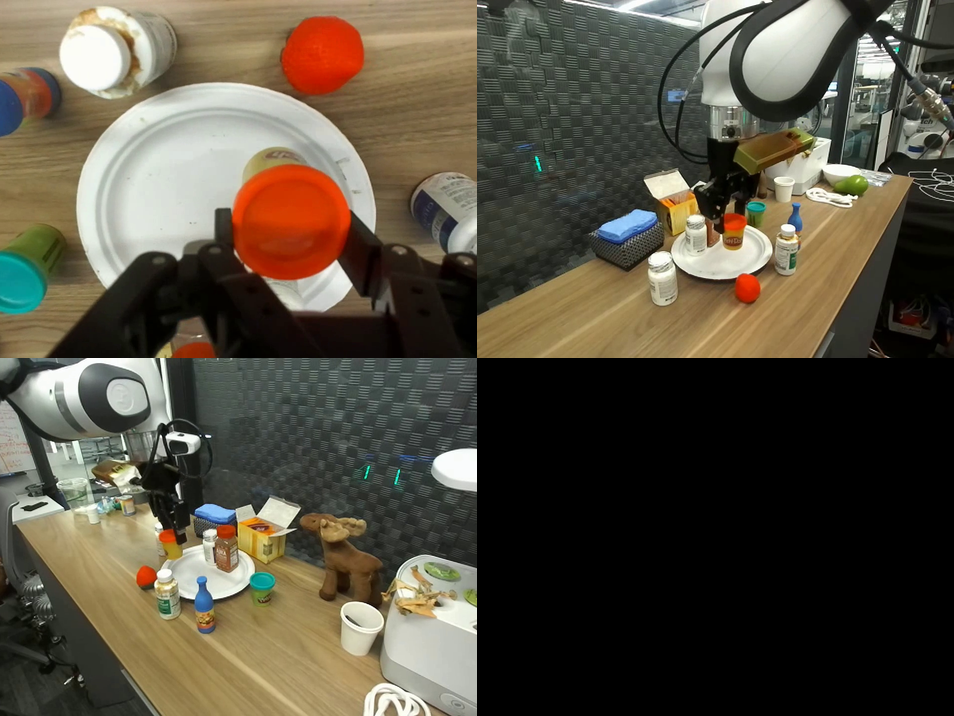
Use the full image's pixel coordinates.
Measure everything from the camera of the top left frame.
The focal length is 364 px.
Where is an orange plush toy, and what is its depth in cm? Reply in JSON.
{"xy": [323, 55], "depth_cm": 19.6}
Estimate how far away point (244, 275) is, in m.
0.103
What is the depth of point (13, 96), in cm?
20.2
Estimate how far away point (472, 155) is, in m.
0.258
